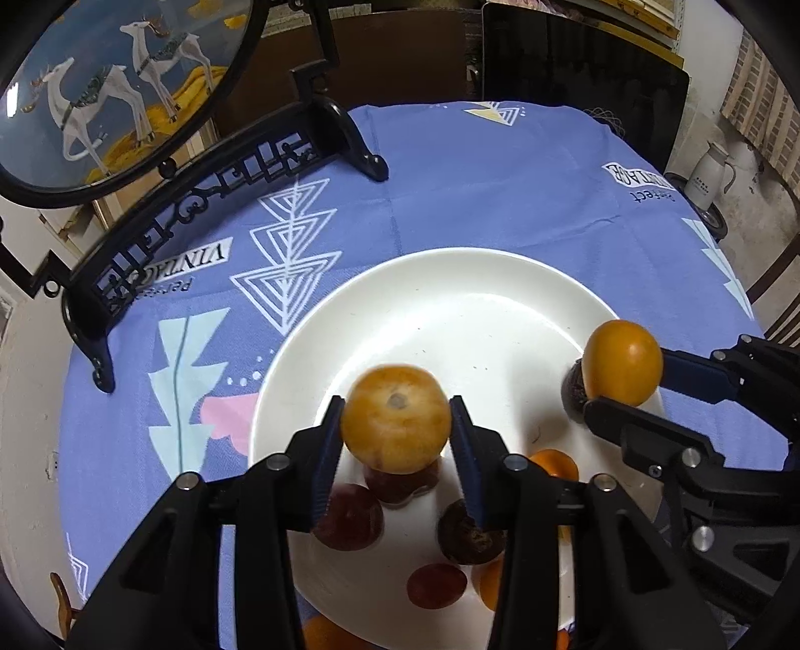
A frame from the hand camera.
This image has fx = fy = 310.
Would shoving the black ornamental stand located at <209, 191> leftward bring it closer to the middle of the picture?
A) no
B) yes
Answer:
A
Which side of the image centre has room free of the black ornamental stand located at <209, 191>, left or right?
A) left
B) right
Answer:
B
